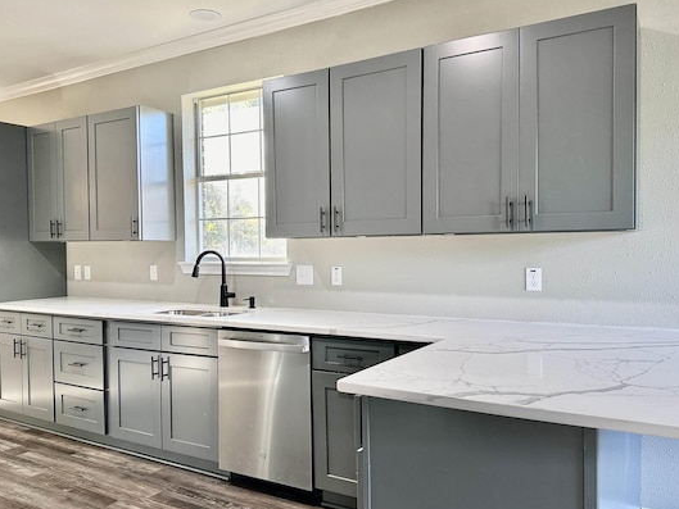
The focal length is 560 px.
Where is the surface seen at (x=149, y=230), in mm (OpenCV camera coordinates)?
(-1317, -169, 3871)

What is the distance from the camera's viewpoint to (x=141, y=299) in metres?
4.28

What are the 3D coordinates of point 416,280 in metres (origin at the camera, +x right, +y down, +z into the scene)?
(0.43, 0.14, 3.13)

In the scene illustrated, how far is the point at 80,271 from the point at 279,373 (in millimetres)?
2661

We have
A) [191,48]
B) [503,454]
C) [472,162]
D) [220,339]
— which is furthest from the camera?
[191,48]

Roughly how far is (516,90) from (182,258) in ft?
8.44

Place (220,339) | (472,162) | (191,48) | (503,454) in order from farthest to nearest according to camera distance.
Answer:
(191,48) > (220,339) > (472,162) > (503,454)

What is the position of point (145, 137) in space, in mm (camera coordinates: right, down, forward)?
(-1335, -804, 3853)

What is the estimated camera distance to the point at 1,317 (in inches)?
166

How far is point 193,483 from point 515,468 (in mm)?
2174

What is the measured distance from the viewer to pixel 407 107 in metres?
2.73

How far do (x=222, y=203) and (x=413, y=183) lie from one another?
172cm

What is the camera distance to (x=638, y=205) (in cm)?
260

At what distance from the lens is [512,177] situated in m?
2.49

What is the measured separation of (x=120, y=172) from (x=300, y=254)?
4.78 ft

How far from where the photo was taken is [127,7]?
3371 mm

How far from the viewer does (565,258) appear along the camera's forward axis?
2.75 metres

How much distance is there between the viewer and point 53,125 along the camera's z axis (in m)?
4.30

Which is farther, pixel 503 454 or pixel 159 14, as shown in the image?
pixel 159 14

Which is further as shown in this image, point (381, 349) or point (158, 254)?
point (158, 254)

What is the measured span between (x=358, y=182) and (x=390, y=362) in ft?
4.09

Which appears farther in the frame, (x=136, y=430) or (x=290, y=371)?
(x=136, y=430)

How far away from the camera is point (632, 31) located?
7.37 ft
